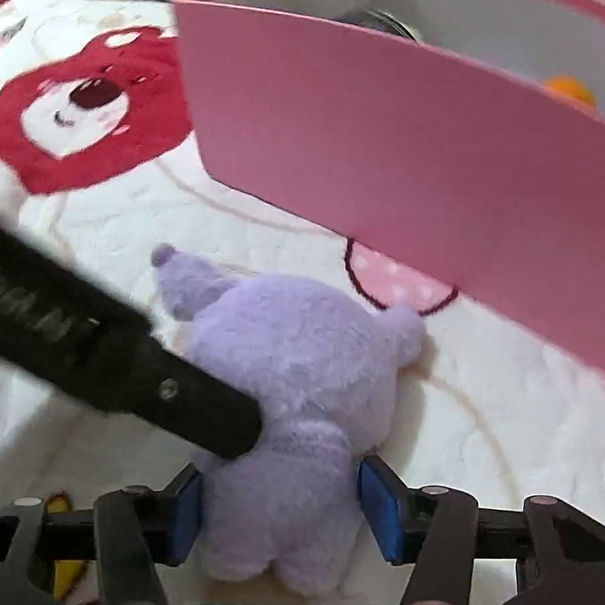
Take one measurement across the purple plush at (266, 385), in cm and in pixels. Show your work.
Real size ≈ 8.9 cm
Edge pixels: (221, 579), (292, 276)
Size in the image = √((292 - 221)² + (579 - 276)²) = 311 px
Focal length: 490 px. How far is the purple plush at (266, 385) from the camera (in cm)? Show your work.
Depth = focal length × real size / size in the image = 490 × 8.9 / 311 = 14.0 cm
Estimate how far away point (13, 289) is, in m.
0.077
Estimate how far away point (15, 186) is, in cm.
25.9
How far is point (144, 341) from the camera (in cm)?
9.4
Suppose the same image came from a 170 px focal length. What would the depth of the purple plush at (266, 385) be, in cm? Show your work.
Depth = focal length × real size / size in the image = 170 × 8.9 / 311 = 4.9 cm
